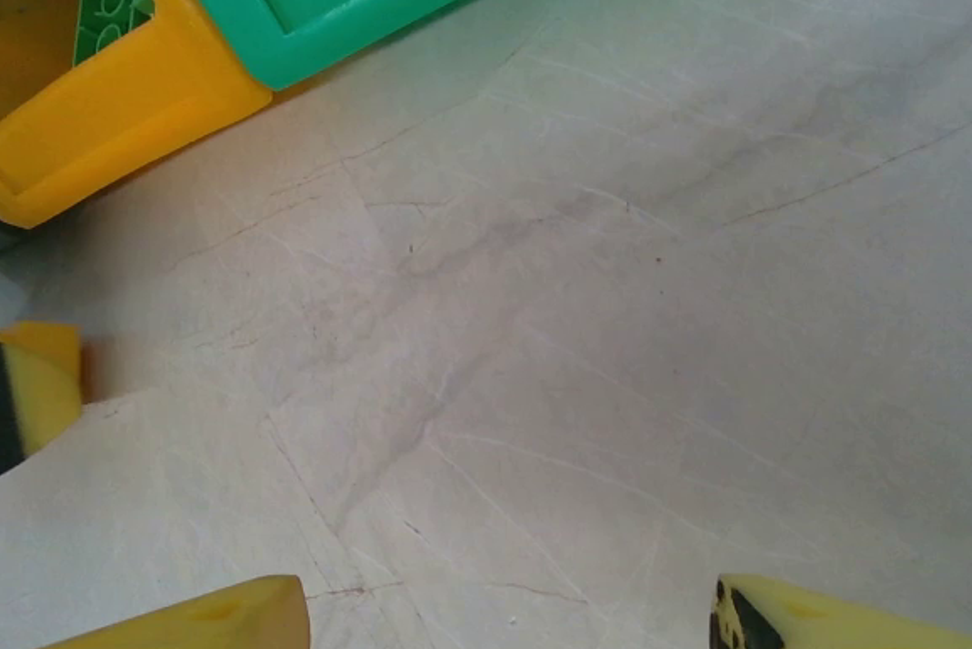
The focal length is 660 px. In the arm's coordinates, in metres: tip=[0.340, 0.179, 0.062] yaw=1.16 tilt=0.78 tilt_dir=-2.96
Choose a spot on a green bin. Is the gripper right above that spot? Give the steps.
Green bin: at (293, 12)
Going straight down, the gripper lands at: (626, 564)
Offset right in the picture ~ -0.055 m
Offset up in the picture ~ 0.118 m
Picture right, in the arm's axes = (cos(yaw), sin(yaw)) = (cos(1.16), sin(1.16)) = (0.399, 0.917)
Picture up, in the arm's axes = (-sin(yaw), cos(yaw)) = (-0.917, 0.399)
Move = offset right * picture right + offset up * picture up = -0.055 * (0.399, 0.917) + 0.118 * (-0.917, 0.399) = (-0.130, -0.003) m
New position = tip + move = (0.340, 0.179) + (-0.130, -0.003) = (0.210, 0.176) m
Length of the move = sqrt((-0.130)**2 + (-0.003)**2) = 0.130 m
Lined up (within 0.02 m)? 0.130 >= 0.02, so no
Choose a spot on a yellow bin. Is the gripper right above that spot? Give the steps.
Yellow bin: at (58, 130)
Going straight down, the gripper lands at: (626, 564)
Offset right in the picture ~ -0.151 m
Offset up in the picture ~ 0.118 m
Picture right, in the arm's axes = (cos(yaw), sin(yaw)) = (cos(1.16), sin(1.16)) = (0.399, 0.917)
Picture up, in the arm's axes = (-sin(yaw), cos(yaw)) = (-0.917, 0.399)
Move = offset right * picture right + offset up * picture up = -0.151 * (0.399, 0.917) + 0.118 * (-0.917, 0.399) = (-0.168, -0.091) m
New position = tip + move = (0.340, 0.179) + (-0.168, -0.091) = (0.172, 0.088) m
Length of the move = sqrt((-0.168)**2 + (-0.091)**2) = 0.191 m
Lined up (within 0.02 m)? 0.191 >= 0.02, so no
